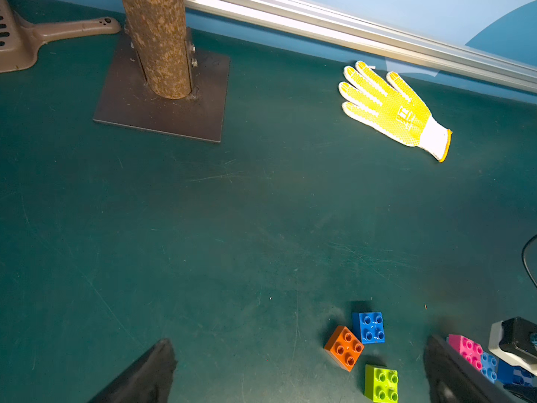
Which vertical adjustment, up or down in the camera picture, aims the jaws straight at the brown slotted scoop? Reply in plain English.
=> In the wrist camera frame, the gripper points at the brown slotted scoop by going up.
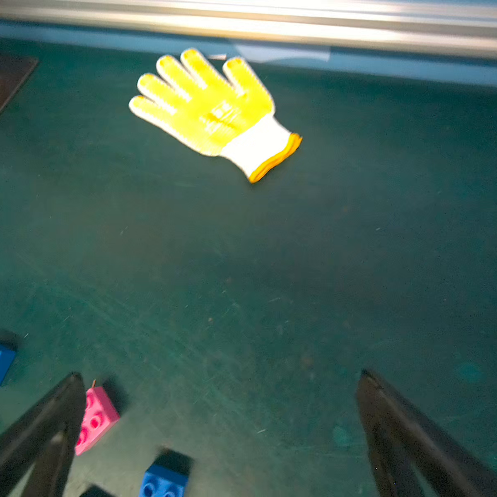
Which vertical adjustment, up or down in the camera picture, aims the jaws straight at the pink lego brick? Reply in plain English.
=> In the wrist camera frame, the gripper points at the pink lego brick by going down.
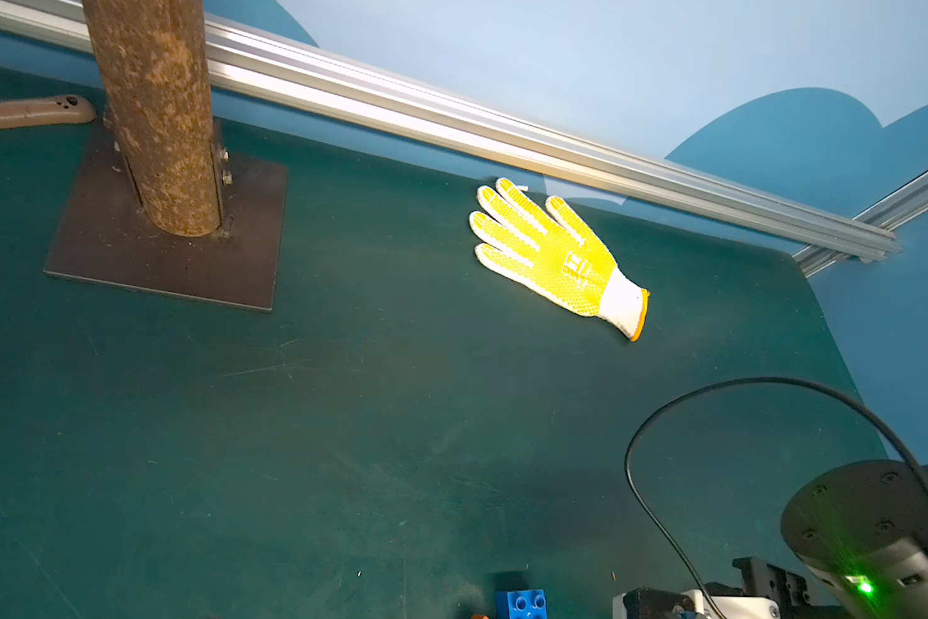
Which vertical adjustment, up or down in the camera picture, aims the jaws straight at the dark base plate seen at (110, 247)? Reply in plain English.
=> In the wrist camera frame, the gripper points at the dark base plate seen at (110, 247) by going up.
